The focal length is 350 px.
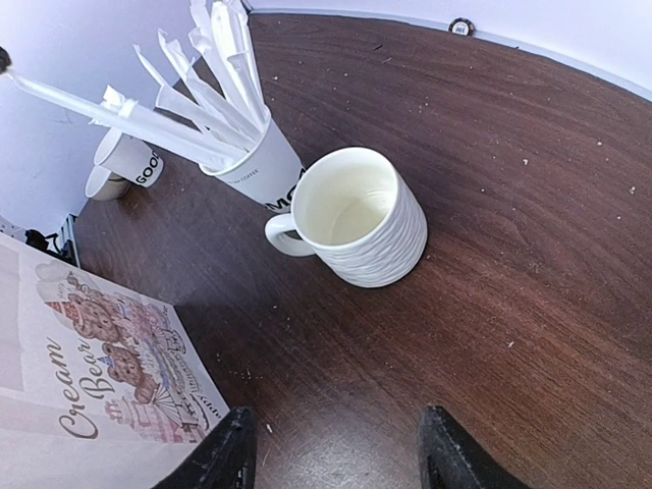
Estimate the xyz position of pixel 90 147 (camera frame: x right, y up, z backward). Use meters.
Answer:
(-0.611, 0.241, -0.707)

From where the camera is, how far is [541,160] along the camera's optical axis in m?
0.286

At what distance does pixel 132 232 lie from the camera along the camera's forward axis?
53.6 centimetres

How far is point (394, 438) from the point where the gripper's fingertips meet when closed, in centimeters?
19.9

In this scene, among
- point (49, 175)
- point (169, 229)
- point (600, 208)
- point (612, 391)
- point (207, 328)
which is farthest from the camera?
point (49, 175)

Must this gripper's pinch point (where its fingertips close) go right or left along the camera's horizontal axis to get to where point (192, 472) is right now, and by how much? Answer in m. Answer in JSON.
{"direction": "left", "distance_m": 0.031}

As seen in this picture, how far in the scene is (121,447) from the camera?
0.178 m

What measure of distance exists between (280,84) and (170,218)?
10.80 inches

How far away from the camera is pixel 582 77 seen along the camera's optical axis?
0.294 m

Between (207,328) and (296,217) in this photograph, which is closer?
(296,217)

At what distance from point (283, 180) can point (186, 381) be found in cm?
22.9

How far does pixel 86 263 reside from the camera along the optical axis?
0.589 metres

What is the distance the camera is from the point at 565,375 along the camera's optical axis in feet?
0.696

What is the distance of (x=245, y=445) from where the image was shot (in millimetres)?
87

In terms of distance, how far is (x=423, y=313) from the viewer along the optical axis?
28.5 centimetres

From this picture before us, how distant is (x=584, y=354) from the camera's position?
0.211 m

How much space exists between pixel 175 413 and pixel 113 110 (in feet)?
0.889

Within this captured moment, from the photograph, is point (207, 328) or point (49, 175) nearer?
point (207, 328)

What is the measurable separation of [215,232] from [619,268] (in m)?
0.450

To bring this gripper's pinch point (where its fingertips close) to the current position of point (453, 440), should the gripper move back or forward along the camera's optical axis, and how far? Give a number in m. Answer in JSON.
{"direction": "back", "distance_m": 0.022}

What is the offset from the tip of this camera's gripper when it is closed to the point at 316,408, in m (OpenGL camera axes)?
(-0.015, -0.096, -0.197)

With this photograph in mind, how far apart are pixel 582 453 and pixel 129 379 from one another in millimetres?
368

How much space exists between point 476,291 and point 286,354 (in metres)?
0.186

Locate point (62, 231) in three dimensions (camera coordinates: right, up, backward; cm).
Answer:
(-71.1, 2.7, -72.4)

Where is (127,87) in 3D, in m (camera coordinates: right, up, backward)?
(-0.505, 0.385, -0.697)

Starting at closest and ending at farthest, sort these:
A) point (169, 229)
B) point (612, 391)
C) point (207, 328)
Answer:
point (612, 391), point (207, 328), point (169, 229)

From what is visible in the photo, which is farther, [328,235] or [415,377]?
[328,235]
